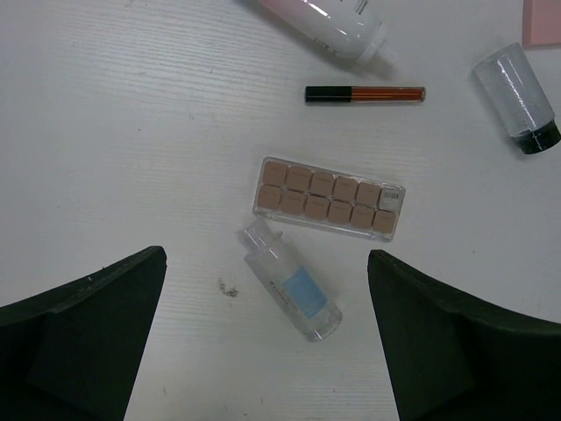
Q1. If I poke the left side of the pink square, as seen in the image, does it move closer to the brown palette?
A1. no

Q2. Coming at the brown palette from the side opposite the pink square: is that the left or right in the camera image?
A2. left

